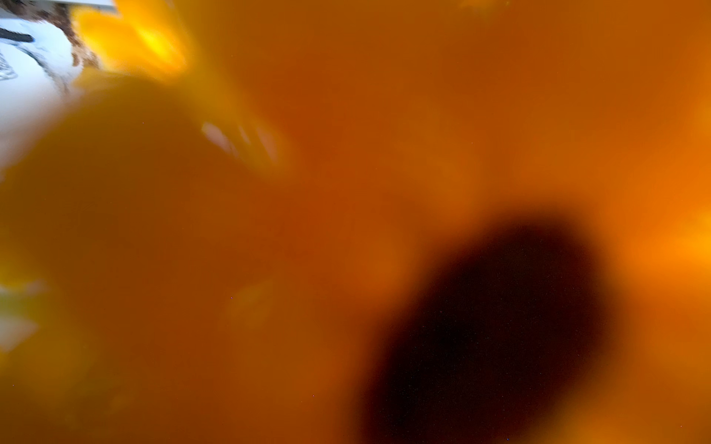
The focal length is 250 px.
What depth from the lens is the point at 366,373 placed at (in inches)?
1.69

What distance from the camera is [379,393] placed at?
0.148 feet

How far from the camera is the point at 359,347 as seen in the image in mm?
41

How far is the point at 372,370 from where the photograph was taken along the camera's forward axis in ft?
0.142

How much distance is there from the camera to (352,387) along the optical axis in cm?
4.3

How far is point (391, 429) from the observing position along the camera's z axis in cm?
4.5
